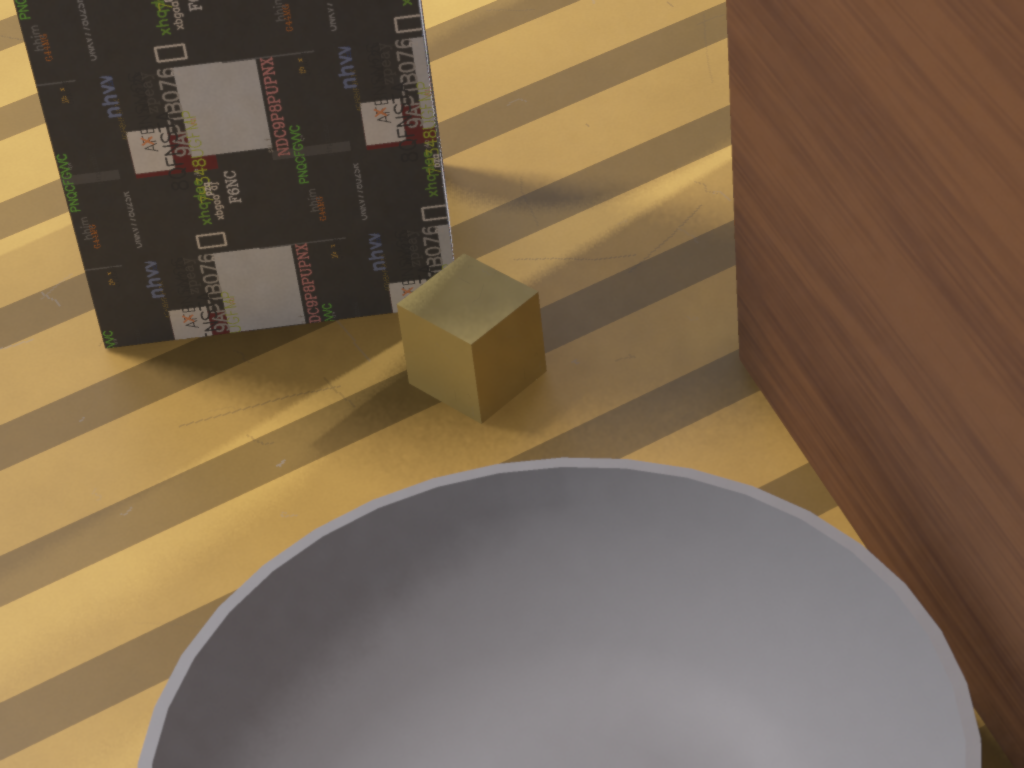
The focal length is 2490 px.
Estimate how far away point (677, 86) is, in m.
0.733
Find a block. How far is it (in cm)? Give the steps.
Position in the image: (472, 337)
Opposite edges: (428, 281), (518, 393)
Span in pixels = √((518 − 428)² + (393 − 281)²) = 144 px
Actual span ≈ 3.7 cm
Depth = focal length × actual span ÷ span in pixels = 2490 × 3.7 ÷ 144 = 64.0 cm
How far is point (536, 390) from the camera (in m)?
0.641
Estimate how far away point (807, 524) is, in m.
0.541
